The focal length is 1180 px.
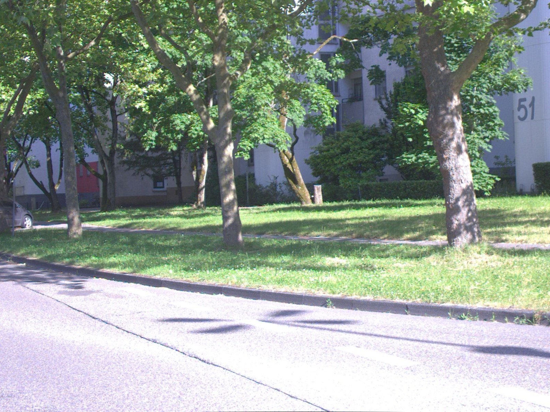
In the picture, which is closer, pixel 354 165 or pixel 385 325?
pixel 385 325

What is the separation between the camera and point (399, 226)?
101 ft

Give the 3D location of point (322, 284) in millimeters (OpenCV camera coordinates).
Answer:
(672, 1097, 16507)

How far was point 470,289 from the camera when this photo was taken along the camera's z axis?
14595mm

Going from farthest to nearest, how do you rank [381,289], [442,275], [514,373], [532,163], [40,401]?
[532,163] → [442,275] → [381,289] → [514,373] → [40,401]

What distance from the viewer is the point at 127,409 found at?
329 inches

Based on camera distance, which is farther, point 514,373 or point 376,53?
point 376,53

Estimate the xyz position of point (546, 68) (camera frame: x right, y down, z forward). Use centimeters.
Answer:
(994, -503, 4305)

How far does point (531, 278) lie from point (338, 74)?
36368mm

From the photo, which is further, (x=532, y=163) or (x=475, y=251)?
(x=532, y=163)

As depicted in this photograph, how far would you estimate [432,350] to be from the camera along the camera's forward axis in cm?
1097

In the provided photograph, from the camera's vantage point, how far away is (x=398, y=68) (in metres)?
58.5

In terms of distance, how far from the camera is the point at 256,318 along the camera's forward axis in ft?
46.3

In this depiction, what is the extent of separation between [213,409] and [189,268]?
1149cm

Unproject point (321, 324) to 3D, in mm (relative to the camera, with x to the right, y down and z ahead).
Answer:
(532, 1329, 13320)

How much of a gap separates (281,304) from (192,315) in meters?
1.67

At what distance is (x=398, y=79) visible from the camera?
192 feet

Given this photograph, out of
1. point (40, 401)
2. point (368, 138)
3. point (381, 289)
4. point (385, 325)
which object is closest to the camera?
point (40, 401)

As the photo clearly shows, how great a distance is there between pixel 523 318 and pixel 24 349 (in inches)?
215

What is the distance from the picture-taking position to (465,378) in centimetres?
927

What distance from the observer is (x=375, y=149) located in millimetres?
52907

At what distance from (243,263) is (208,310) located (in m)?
5.08

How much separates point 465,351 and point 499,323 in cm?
230
